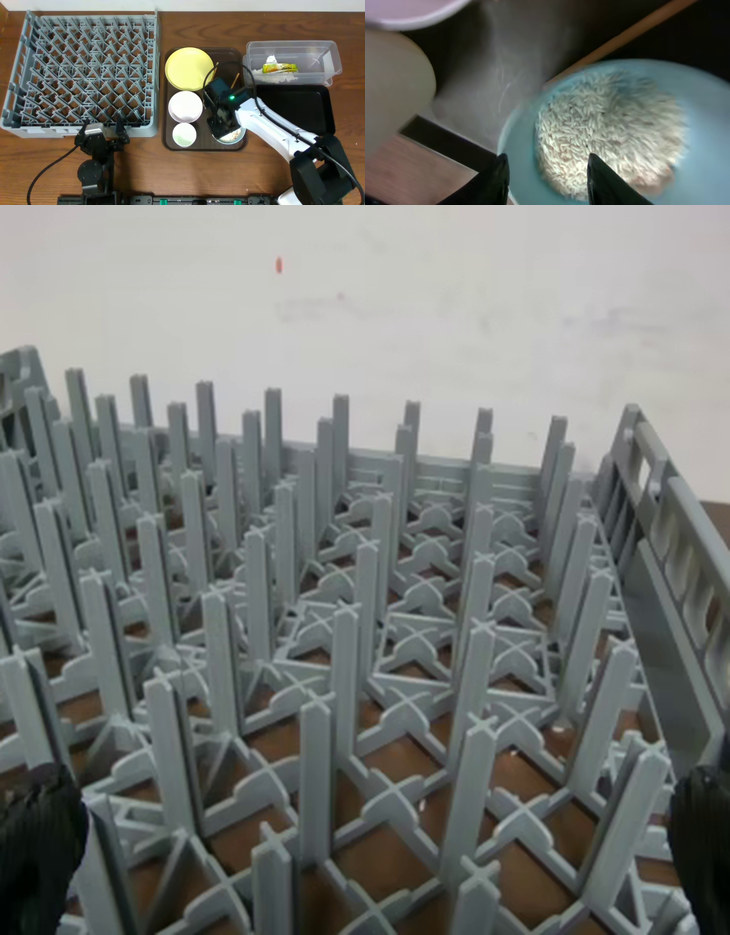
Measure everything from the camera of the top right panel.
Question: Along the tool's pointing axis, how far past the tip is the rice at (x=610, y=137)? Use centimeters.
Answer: 3.2 centimetres

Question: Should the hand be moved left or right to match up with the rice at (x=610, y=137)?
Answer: right

